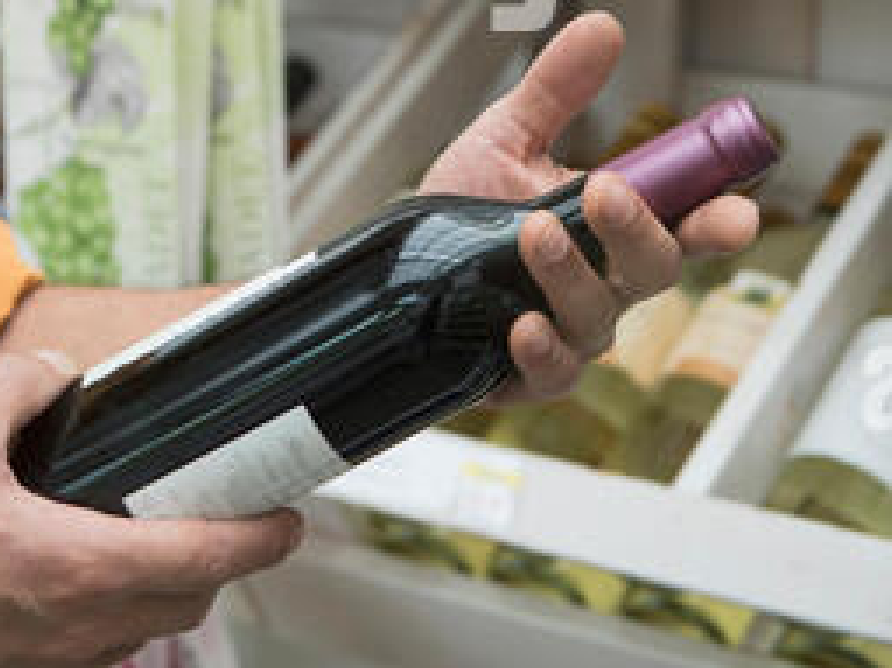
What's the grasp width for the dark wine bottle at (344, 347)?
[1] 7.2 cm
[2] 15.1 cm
[1] 7.2 cm
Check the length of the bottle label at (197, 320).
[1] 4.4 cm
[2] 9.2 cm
[2] 9.2 cm
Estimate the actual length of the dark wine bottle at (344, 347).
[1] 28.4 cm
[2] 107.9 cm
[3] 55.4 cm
[1] 28.4 cm
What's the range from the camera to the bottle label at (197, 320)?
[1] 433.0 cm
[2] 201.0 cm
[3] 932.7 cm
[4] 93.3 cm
[4] 93.3 cm
